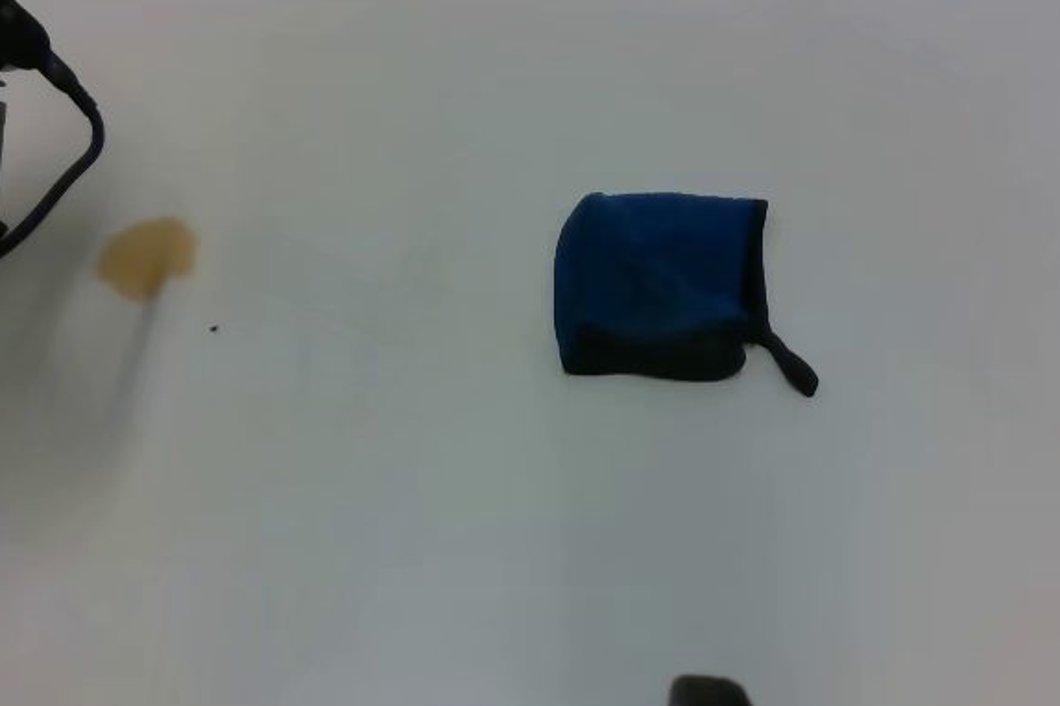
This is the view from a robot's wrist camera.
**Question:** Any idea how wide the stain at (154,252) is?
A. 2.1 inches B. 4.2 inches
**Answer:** A

